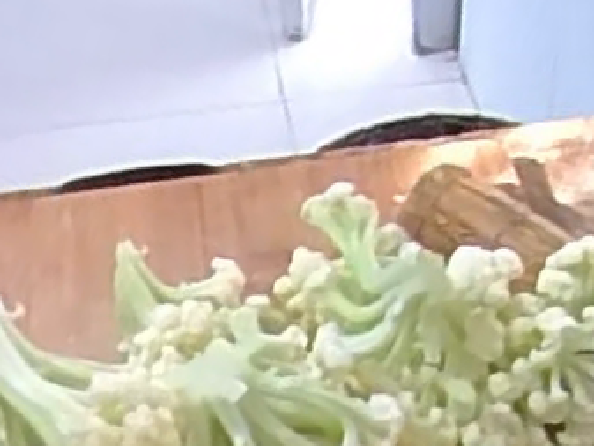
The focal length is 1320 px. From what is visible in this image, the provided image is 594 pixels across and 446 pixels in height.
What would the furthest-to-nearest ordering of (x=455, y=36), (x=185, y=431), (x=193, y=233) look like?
(x=455, y=36)
(x=193, y=233)
(x=185, y=431)

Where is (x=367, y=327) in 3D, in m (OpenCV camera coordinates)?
(0.026, 0.039, 0.494)

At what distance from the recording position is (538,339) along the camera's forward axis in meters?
0.485

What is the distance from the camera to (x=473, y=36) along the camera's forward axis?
1.918 meters

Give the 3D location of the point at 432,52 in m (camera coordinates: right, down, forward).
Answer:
(0.199, -0.251, 1.920)

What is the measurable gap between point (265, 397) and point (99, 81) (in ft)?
5.414

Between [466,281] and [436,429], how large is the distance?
5.6 centimetres

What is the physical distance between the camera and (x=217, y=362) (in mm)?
466

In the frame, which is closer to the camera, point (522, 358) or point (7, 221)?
point (522, 358)

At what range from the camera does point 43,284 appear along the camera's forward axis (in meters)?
0.612

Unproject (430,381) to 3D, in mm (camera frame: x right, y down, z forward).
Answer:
(51, 60, 496)

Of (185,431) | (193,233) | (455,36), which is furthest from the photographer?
(455,36)

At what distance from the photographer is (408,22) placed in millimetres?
1912

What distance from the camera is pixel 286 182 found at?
0.654 metres

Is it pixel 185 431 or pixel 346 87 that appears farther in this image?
pixel 346 87

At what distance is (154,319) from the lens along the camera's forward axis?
51.3 cm

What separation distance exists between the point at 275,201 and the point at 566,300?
0.628 ft

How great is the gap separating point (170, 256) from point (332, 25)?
1.347 meters

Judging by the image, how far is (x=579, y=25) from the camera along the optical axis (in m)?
1.937

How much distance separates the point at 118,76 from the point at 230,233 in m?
1.456

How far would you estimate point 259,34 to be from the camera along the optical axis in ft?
6.623

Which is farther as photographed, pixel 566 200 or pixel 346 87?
pixel 346 87

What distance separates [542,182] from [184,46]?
1.471 m
